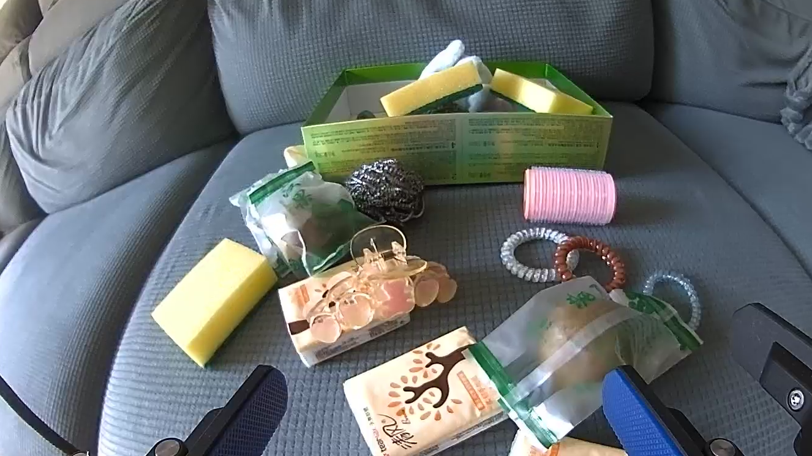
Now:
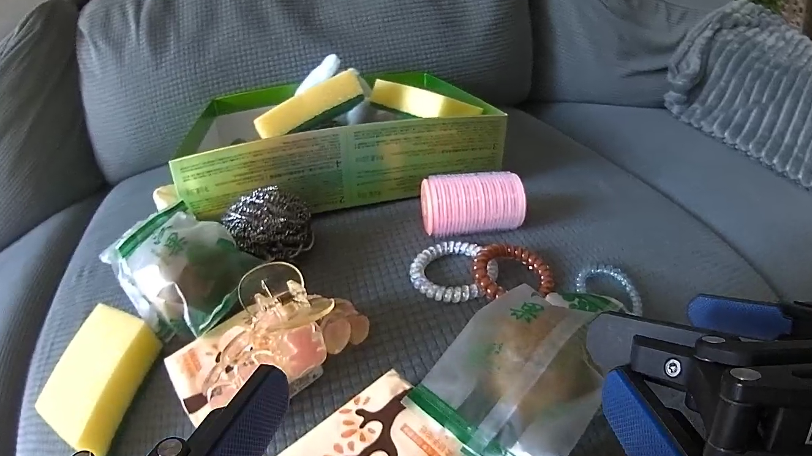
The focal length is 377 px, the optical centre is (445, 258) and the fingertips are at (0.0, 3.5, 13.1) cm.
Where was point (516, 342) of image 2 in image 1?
[564, 322]
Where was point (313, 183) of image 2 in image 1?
[429, 160]
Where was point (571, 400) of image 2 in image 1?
[597, 381]
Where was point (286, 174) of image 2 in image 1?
[406, 149]
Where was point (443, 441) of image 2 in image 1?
[486, 390]
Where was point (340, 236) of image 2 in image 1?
[447, 209]
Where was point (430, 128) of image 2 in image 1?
[539, 122]
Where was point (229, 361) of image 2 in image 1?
[334, 298]
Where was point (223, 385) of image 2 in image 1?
[325, 315]
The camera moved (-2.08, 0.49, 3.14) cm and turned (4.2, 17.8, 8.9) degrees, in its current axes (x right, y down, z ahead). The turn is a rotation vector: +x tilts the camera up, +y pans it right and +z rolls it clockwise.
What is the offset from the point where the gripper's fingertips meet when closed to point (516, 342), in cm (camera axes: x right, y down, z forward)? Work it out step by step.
Same point in image 1: (564, 322)
Lens distortion: too large to triangulate
Depth ≈ 14.3 cm
Right of the camera ≈ 2.8 cm
Down from the camera ≈ 3.3 cm
From the fingertips = (right, down, depth) - fingertips = (2.8, 3.3, 14.3) - (0.0, 3.5, 13.1) = (2.8, -0.2, 1.2) cm
Would the fingertips close on that exact spot? maybe
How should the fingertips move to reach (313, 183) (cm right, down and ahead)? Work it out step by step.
Same point in image 1: (429, 160)
Lens distortion: too large to triangulate
Depth ≈ 26.7 cm
Right of the camera ≈ -9.9 cm
Down from the camera ≈ -5.6 cm
From the fingertips = (right, down, depth) - fingertips = (-9.9, -5.6, 26.7) - (0.0, 3.5, 13.1) = (-9.9, -9.1, 13.6) cm
Would the fingertips close on that exact spot? no
